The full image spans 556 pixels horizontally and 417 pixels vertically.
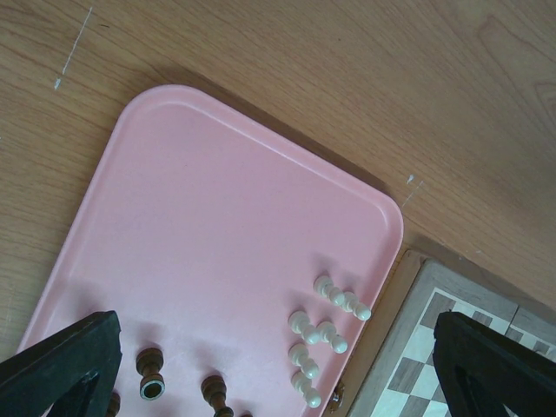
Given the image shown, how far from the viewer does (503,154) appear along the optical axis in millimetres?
318

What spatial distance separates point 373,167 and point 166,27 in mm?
172

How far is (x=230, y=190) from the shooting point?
221 mm

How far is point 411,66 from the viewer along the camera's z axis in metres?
0.259

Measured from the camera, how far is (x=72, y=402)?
0.079 metres

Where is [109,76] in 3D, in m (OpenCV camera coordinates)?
(-0.091, -0.074, 0.185)

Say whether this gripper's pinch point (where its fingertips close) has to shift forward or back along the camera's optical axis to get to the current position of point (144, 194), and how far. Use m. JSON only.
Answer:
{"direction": "forward", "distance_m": 0.106}

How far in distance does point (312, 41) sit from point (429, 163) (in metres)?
0.142

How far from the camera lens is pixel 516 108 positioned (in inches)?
12.29

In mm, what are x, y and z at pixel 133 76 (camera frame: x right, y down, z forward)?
(-79, -75, 189)

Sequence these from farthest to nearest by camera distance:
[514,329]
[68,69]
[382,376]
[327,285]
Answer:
1. [514,329]
2. [382,376]
3. [327,285]
4. [68,69]

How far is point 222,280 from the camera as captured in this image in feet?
0.759

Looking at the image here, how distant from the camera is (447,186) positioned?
298 mm

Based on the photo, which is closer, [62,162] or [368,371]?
[62,162]

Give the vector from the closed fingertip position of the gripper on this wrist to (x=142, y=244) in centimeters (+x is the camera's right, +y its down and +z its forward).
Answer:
(-8.2, -1.4, 11.1)

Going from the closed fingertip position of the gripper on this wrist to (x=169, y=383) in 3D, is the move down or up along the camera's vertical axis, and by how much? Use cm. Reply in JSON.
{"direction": "down", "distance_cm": 8.4}

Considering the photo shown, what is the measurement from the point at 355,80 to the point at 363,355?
22.0cm

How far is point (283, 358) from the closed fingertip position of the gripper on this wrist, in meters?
0.187

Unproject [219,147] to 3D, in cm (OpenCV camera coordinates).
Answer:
(-3.5, -3.9, 21.3)

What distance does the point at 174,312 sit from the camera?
22.2 centimetres

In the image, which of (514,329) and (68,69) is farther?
(514,329)

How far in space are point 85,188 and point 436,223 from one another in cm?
27.6

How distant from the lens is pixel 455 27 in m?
0.268

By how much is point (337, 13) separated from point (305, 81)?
0.167ft

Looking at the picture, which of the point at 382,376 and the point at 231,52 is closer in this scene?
the point at 231,52

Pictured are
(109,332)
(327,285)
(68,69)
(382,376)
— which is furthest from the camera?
(382,376)

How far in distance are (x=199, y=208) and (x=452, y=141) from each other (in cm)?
22.2
